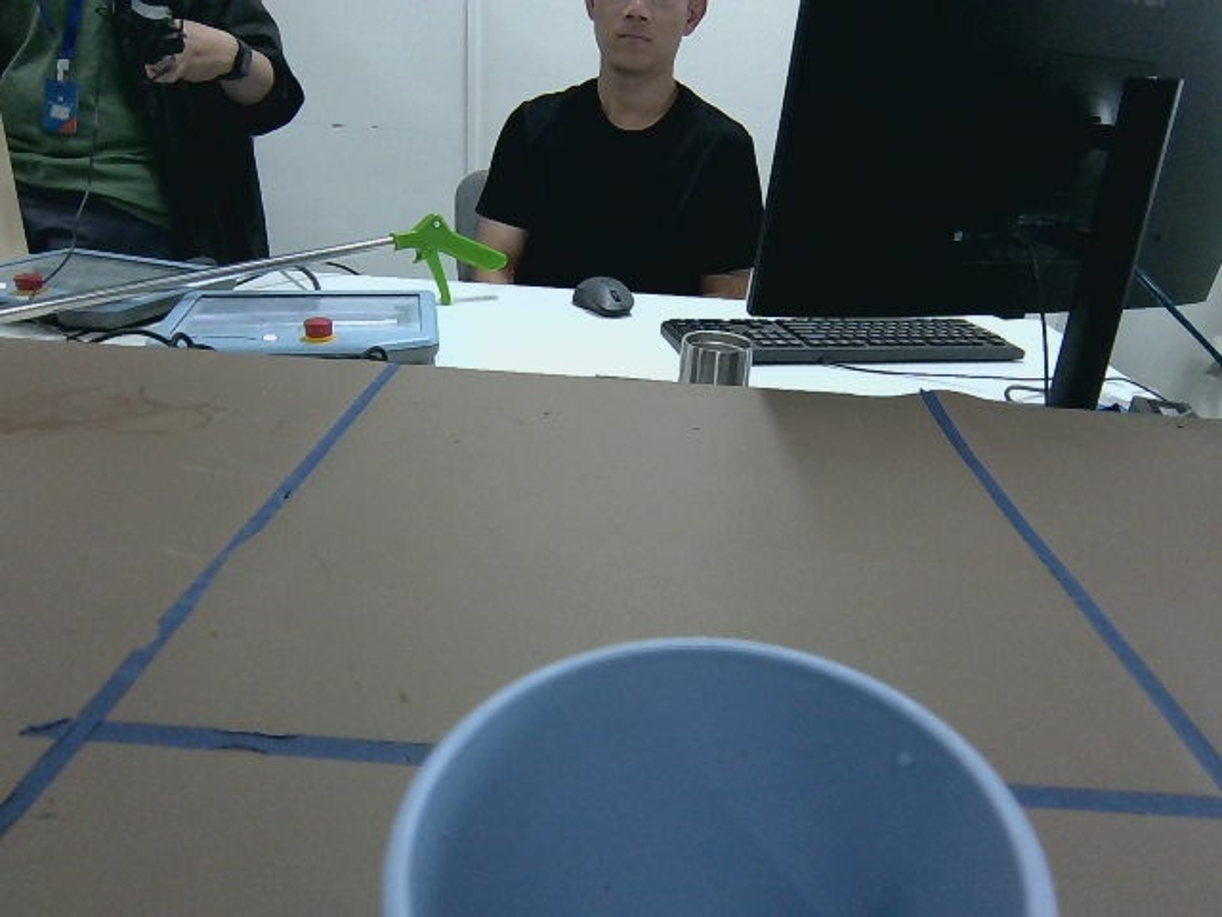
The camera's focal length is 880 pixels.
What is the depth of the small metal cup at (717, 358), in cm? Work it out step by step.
Physical size ~ 5.6 cm
Opposite edges: (679, 356), (750, 360)
Size in pixels = sqrt((750 - 679)**2 + (360 - 356)**2) = 71 px
Distance = focal length * physical size / size in pixels = 880 * 5.6 / 71 = 69.4 cm
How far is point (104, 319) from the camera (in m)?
1.005
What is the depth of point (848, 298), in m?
0.738
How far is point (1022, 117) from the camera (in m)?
0.703
